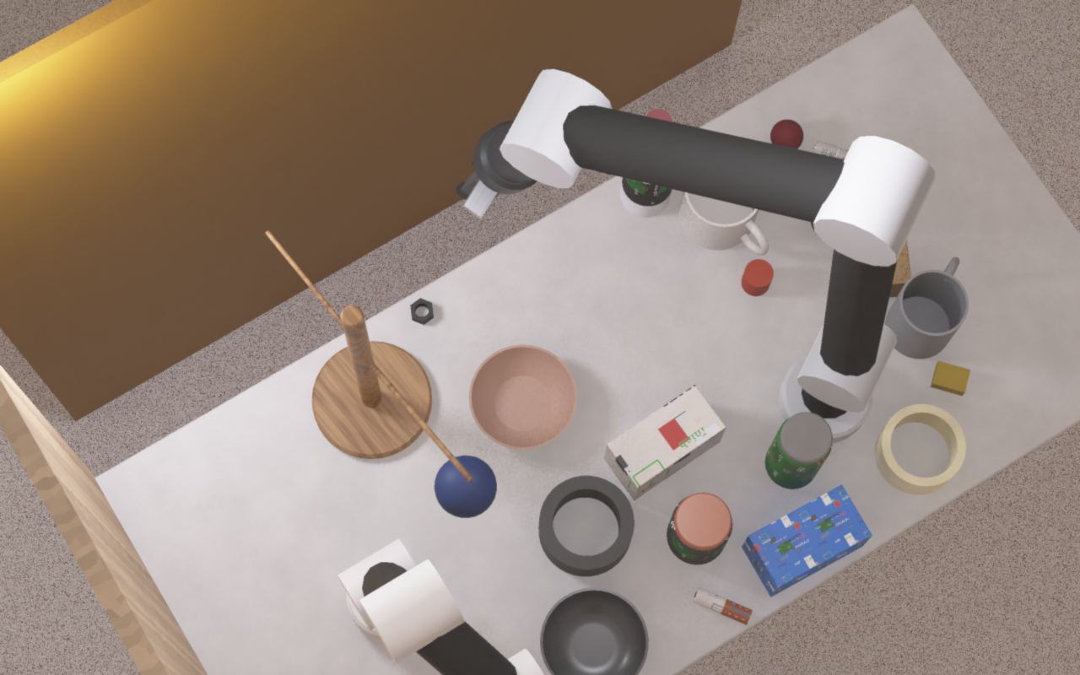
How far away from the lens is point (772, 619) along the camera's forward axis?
3127 mm

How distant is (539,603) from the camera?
2.415 m

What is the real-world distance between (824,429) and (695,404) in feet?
0.509

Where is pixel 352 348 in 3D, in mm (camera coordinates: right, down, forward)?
(-194, 11, 2221)

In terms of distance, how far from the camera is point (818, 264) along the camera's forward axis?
2532 mm

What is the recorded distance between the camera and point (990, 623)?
313.0 cm

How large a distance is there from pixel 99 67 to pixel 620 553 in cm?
77.2

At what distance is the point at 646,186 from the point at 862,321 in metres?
0.422

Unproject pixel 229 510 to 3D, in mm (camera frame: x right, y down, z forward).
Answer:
(-354, 196, 2439)

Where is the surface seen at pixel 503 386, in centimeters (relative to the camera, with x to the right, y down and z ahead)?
(-4.2, 5.6, 248.0)

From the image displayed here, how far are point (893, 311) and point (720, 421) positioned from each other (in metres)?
0.244

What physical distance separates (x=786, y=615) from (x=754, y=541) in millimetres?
791

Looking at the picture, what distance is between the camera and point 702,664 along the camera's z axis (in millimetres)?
3107

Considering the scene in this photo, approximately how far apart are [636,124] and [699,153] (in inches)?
3.12

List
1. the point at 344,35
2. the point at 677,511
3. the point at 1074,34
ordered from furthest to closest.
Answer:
the point at 1074,34, the point at 344,35, the point at 677,511

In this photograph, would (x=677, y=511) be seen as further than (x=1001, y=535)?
No

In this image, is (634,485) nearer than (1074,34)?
Yes

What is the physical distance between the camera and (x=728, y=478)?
2458mm

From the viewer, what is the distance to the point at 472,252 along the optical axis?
3274 mm

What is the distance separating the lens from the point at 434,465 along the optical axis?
8.062ft

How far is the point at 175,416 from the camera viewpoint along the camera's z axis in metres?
3.196

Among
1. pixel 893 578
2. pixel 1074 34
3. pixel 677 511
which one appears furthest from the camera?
pixel 1074 34
